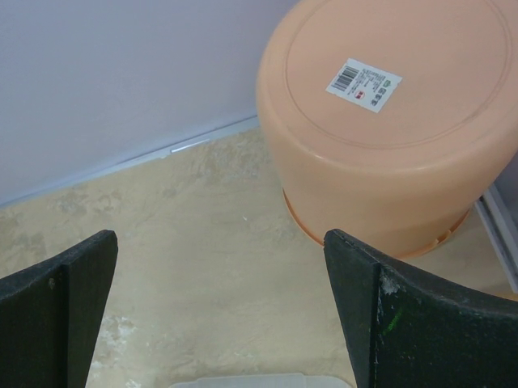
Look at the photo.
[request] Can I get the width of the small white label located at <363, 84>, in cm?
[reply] It measures about 4.1 cm.
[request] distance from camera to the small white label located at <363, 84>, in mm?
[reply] It's 251 mm away.
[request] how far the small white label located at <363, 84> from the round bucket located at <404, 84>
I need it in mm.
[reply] ~27 mm
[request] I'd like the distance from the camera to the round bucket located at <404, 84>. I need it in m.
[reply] 0.242 m from the camera.
